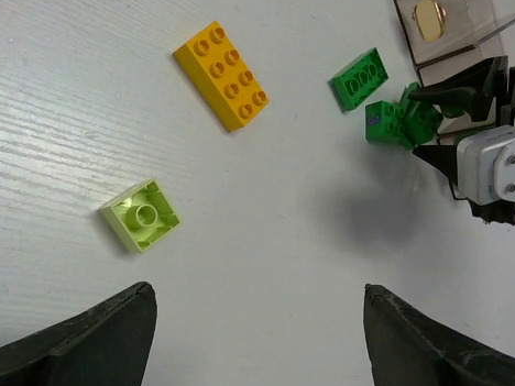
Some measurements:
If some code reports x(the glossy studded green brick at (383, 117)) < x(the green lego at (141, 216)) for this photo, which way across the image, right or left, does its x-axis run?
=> left
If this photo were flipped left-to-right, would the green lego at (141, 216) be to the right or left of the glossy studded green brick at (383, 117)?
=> right
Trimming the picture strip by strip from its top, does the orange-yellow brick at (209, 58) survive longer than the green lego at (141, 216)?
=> no
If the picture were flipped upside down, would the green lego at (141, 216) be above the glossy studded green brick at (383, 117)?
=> yes
